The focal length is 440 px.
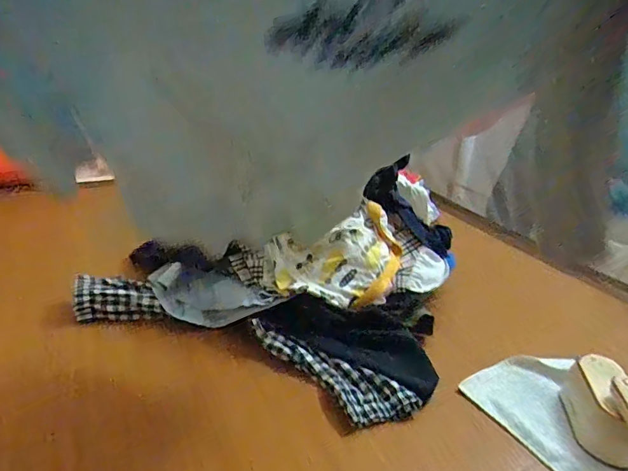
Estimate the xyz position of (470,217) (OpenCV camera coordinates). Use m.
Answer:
(0.449, -0.050, 1.267)

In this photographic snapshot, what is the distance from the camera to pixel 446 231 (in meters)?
0.917

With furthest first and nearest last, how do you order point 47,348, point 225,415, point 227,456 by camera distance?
point 47,348
point 225,415
point 227,456

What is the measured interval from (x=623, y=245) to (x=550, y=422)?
4.233 feet

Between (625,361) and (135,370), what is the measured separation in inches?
36.58

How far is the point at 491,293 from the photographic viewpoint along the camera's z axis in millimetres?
1236

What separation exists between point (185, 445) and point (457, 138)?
1.330m

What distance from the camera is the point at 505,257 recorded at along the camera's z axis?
118.2 cm

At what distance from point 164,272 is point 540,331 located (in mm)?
941

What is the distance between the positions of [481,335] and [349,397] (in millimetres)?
846

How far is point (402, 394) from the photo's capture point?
0.597 meters

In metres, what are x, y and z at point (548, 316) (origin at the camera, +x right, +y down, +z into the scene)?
(0.588, 0.203, 1.105)

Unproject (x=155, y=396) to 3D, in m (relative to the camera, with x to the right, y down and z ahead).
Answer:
(-0.216, 0.219, 0.600)

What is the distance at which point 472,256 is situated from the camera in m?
1.323

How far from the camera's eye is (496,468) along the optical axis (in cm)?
53.2

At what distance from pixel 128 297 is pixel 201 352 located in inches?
6.36

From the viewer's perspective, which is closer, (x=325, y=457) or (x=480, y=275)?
(x=325, y=457)

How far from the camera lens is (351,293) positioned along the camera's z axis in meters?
0.702

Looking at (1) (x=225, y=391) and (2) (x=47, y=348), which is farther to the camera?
(2) (x=47, y=348)

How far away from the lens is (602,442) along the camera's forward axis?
0.537m

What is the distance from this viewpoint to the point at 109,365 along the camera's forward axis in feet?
2.142

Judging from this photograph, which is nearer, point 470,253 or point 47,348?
point 47,348

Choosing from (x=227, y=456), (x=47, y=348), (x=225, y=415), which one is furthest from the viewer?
(x=47, y=348)
